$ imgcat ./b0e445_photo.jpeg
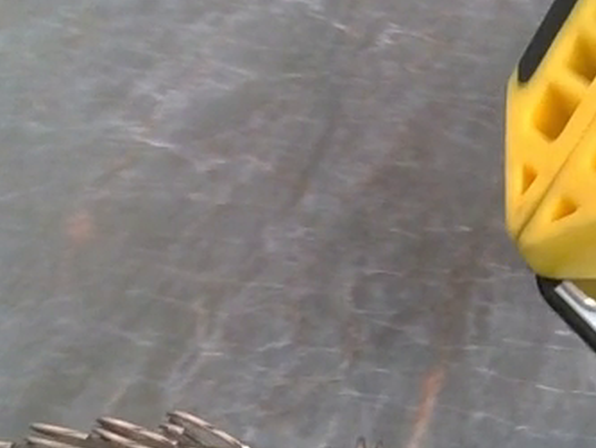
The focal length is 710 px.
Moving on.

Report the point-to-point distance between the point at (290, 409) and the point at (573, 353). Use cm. 10.9 cm.
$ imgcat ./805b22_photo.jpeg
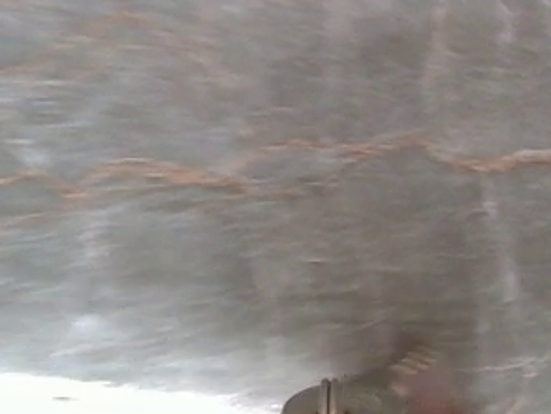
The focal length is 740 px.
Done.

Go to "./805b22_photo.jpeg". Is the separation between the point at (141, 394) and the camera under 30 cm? Yes.
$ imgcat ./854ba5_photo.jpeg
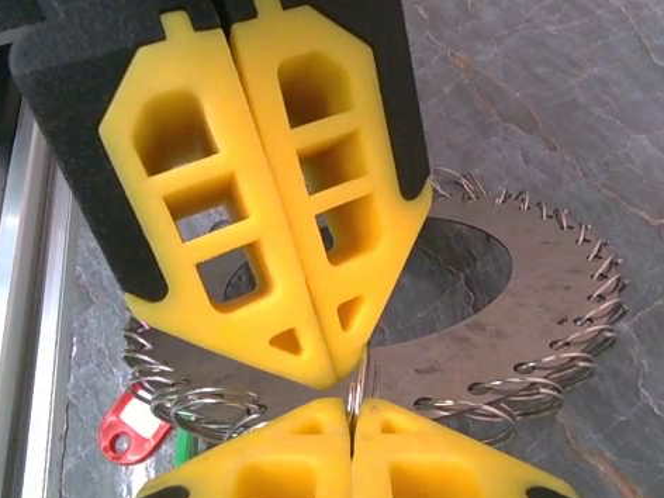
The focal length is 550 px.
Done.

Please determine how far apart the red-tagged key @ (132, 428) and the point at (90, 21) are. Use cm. 15.6 cm.
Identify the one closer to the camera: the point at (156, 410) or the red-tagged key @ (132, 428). The point at (156, 410).
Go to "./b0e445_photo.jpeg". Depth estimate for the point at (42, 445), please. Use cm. 10.2 cm.
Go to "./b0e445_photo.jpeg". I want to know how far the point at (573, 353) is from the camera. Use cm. 25.8 cm.
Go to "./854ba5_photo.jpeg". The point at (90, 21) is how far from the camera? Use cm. 7.0 cm.
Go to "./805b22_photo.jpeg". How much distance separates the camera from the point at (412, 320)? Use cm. 13.5 cm.
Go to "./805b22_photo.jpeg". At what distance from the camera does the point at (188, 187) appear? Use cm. 13.5 cm.
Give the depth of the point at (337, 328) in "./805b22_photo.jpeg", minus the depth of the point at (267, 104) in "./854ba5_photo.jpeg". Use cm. 5.7 cm.
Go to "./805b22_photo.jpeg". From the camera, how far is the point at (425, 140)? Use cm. 13.0 cm.
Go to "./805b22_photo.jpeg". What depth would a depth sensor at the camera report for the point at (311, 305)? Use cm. 13.7 cm.
